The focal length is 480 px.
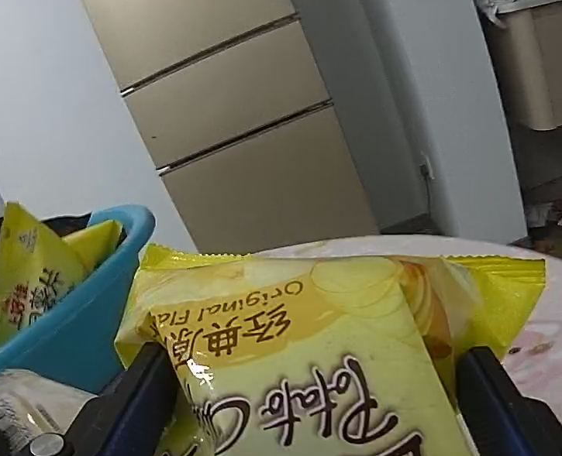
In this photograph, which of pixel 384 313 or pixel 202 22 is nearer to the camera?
pixel 384 313

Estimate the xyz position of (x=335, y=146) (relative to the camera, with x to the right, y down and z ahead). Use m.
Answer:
(0.143, -0.216, 1.250)

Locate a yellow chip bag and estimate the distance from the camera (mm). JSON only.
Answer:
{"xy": [315, 445], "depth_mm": 77}

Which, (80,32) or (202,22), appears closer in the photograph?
(202,22)

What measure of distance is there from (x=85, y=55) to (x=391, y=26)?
3.708 feet

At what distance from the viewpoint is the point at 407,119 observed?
5.156 ft

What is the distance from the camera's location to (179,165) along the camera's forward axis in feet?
4.213

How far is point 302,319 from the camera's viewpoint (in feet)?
0.305

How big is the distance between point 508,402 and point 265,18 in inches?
46.92

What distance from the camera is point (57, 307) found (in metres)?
0.292

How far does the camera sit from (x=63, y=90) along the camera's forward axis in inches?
66.31

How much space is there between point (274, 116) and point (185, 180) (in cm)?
30.3

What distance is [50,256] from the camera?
305mm

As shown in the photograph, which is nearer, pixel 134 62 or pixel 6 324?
pixel 6 324

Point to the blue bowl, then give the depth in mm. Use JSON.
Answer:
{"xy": [74, 329], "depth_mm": 313}

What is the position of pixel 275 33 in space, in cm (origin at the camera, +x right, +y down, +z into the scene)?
(-1.8, -49.2, 113.8)

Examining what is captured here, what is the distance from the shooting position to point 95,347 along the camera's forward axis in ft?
1.103

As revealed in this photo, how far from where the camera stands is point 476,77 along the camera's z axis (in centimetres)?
123.9

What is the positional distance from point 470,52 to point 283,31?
536 mm
